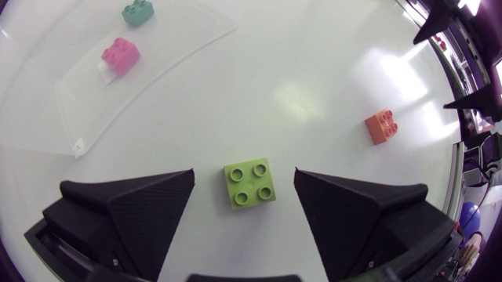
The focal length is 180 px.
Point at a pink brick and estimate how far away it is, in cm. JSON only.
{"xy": [120, 54], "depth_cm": 13.3}
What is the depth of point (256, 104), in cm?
15.5
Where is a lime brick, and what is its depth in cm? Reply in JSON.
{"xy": [250, 182], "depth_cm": 11.6}
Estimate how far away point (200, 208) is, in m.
0.124
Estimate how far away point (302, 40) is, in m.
0.189
